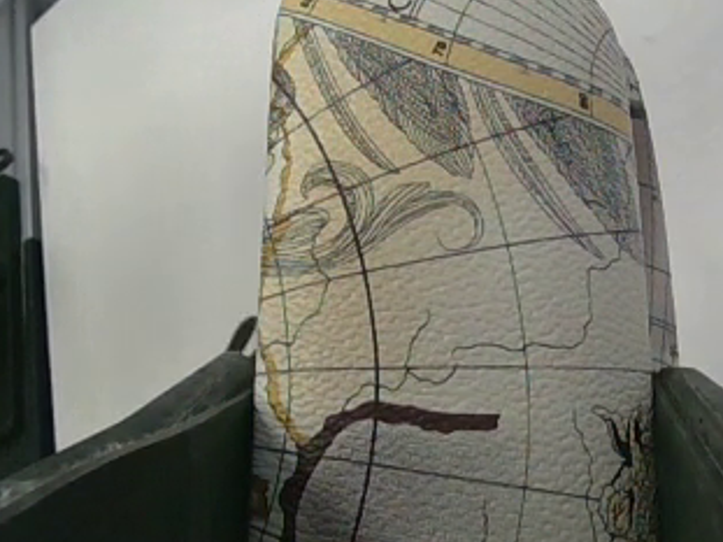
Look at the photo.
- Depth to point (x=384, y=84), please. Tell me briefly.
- 141 mm, roughly.
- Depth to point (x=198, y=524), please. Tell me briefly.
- 110 mm, roughly.
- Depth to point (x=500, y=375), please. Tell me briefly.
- 129 mm, roughly.
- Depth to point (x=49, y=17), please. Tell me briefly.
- 714 mm, roughly.
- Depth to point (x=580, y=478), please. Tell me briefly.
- 127 mm, roughly.
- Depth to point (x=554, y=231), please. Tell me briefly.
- 136 mm, roughly.
